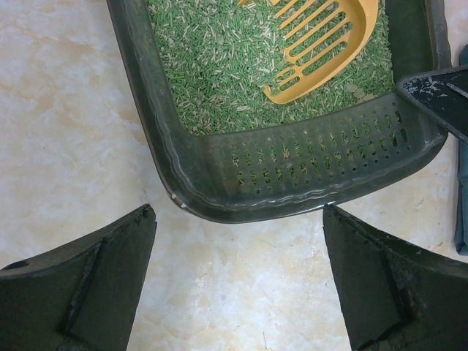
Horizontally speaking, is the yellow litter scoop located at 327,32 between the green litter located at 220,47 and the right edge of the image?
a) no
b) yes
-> b)
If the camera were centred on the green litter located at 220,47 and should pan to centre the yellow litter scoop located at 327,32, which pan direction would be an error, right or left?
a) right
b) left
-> b)
